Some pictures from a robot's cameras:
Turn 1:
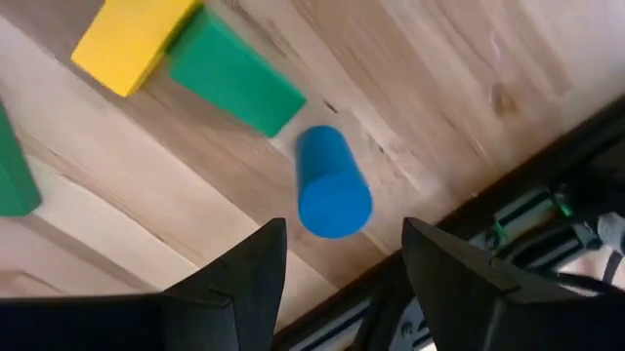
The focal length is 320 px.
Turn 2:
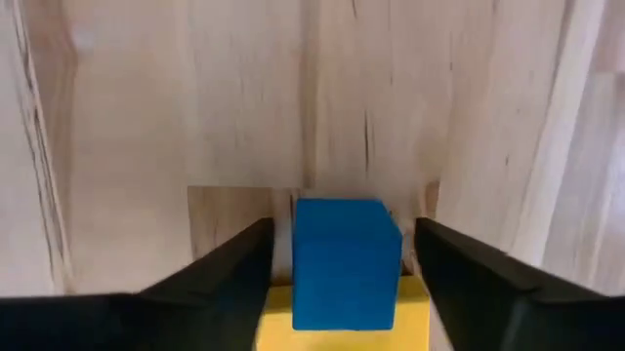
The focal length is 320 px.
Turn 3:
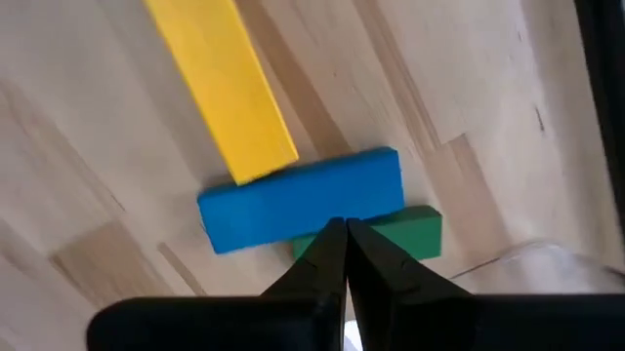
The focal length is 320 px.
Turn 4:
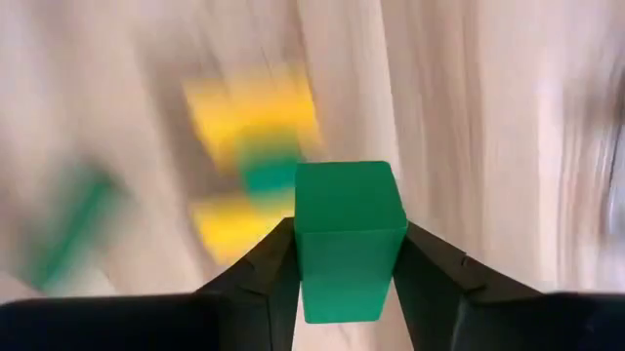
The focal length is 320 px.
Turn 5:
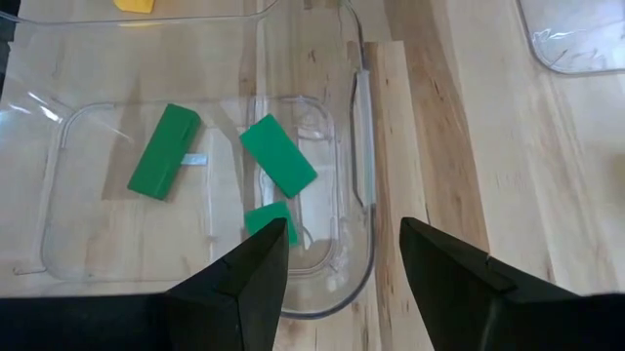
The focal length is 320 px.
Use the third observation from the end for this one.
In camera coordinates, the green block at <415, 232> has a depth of 16.4 cm.
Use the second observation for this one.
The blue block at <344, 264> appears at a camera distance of 8.4 cm.
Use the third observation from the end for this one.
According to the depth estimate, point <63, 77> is 12.6 cm from the camera.
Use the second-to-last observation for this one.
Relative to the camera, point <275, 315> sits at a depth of 6.5 cm.
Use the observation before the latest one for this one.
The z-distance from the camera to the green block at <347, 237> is 8.2 cm.
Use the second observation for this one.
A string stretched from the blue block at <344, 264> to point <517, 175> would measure 7.6 cm.
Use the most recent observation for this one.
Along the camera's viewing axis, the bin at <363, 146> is 26.2 cm out.
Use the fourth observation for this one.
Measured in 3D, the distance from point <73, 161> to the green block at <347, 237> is 18.4 cm.
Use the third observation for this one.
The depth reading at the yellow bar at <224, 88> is 12.6 cm.
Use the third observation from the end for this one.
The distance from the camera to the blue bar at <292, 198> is 14.6 cm.
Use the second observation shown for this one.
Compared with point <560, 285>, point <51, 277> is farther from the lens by 5.8 cm.
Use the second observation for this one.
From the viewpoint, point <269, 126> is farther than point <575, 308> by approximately 6.0 cm.
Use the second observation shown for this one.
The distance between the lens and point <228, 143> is 10.9 cm.
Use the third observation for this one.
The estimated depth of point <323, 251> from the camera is 7.8 cm.
